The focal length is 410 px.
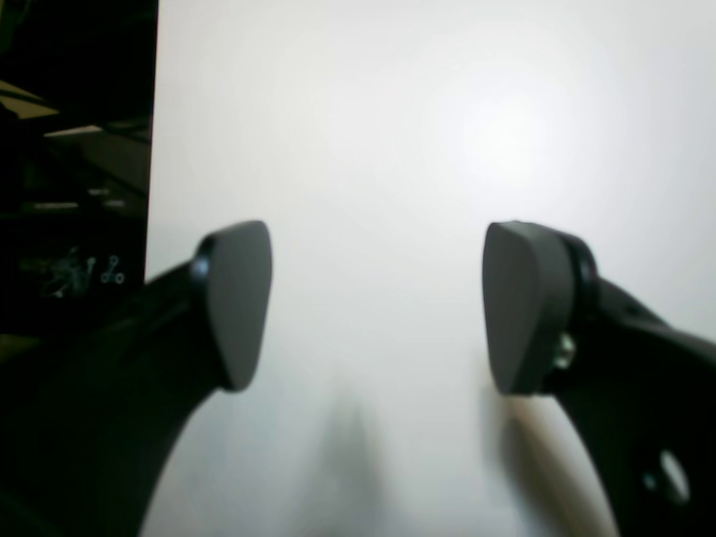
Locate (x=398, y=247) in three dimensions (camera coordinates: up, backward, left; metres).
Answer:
(0.012, -0.239, -0.024)

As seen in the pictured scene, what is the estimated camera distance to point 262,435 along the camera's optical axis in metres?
0.266

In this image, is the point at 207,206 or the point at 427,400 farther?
the point at 207,206

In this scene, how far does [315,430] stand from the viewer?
0.249m

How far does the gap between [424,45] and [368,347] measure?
186 mm

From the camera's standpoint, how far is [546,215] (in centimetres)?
20.4

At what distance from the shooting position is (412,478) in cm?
22.0

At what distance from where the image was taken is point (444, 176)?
0.231m

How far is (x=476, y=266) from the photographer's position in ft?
0.712

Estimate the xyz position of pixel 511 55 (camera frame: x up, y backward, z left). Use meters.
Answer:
(0.119, -0.222, -0.086)

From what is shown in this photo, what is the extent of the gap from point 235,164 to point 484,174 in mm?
178

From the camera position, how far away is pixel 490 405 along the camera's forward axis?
20.5cm

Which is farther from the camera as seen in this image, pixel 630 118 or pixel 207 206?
pixel 207 206

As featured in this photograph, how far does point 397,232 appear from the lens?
0.240 m

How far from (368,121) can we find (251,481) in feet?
0.798

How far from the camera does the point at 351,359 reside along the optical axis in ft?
0.801

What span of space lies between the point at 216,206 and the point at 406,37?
0.173 m

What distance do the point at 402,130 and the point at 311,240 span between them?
89mm

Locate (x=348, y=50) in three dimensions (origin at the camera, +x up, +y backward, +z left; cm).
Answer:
(14.3, -26.8, 0.6)

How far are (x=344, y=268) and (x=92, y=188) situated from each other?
85.0 cm
